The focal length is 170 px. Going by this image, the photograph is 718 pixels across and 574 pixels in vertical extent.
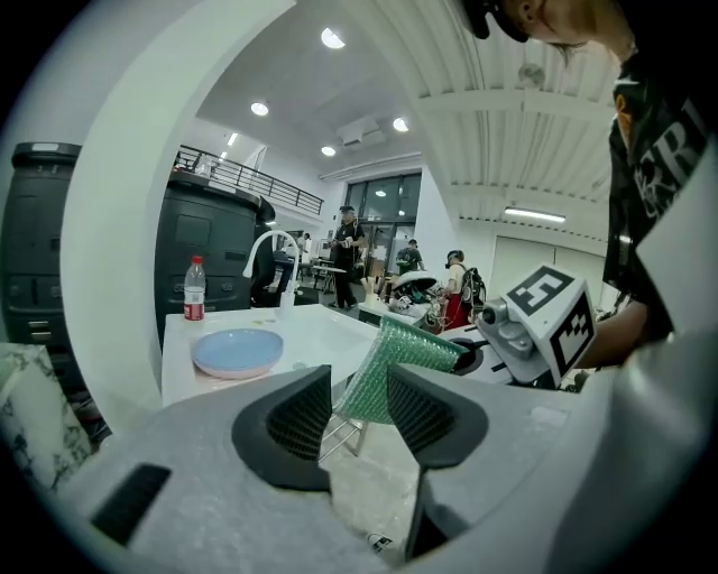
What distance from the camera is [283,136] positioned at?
4545mm

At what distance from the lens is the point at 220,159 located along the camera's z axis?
3.752 m

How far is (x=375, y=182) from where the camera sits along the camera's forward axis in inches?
237.68

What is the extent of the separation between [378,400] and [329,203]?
7825 mm

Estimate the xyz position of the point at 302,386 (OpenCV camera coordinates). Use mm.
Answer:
(-30, 55, 79)

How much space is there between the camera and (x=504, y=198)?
2.313m

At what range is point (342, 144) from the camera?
4.799m

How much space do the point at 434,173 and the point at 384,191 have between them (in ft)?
13.158

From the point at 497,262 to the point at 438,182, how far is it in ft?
9.059

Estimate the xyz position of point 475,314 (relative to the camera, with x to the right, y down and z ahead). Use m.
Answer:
(1.262, 0.350, 1.605)

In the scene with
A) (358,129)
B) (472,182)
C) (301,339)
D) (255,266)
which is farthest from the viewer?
(358,129)

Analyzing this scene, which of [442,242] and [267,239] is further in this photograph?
[442,242]

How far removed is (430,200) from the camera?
451.9 centimetres

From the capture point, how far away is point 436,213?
442.1 centimetres

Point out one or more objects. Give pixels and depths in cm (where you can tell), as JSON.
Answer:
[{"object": "plate", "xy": [237, 351], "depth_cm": 41.0}, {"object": "scrubber", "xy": [374, 378], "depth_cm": 13.8}, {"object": "red-capped bottle", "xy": [193, 288]}]

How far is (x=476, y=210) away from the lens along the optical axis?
11.192 feet

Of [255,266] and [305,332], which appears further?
[255,266]

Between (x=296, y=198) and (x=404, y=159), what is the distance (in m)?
4.307
